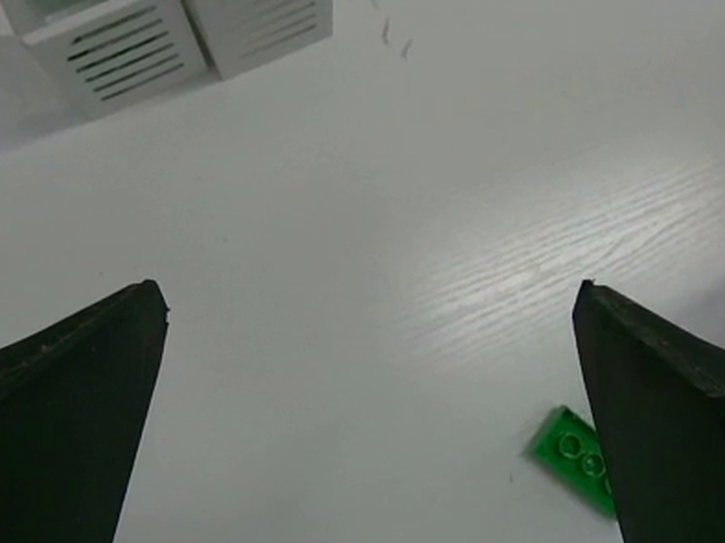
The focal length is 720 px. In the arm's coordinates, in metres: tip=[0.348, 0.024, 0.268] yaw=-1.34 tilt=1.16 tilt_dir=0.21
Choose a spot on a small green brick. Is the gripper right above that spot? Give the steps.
Small green brick: pixel (565, 444)
Going straight down, the gripper lands at: (362, 384)
Gap right in the picture ~ 0.113 m
Gap up in the picture ~ -0.033 m
Picture right, in the arm's axes = (cos(yaw), sin(yaw)) = (cos(-1.34), sin(-1.34)) = (0.229, -0.973)
Picture up, in the arm's axes = (-sin(yaw), cos(yaw)) = (0.973, 0.229)
Move = gap right * picture right + gap up * picture up = 0.113 * (0.229, -0.973) + (-0.033) * (0.973, 0.229) = (-0.006, -0.118) m
Goal = tip + move = (0.348, 0.024) + (-0.006, -0.118) = (0.342, -0.094) m
Distance to move = sqrt((-0.006)**2 + (-0.118)**2) = 0.118 m
Lined up (within 0.02 m)? 0.118 >= 0.02, so no
